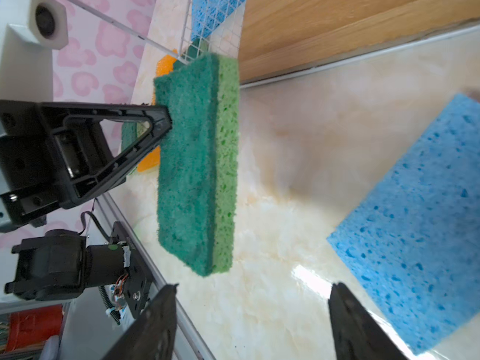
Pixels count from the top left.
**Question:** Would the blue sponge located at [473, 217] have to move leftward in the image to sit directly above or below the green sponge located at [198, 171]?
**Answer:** Yes.

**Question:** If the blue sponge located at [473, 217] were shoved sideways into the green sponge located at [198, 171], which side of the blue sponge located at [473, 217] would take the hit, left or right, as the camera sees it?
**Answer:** Left.

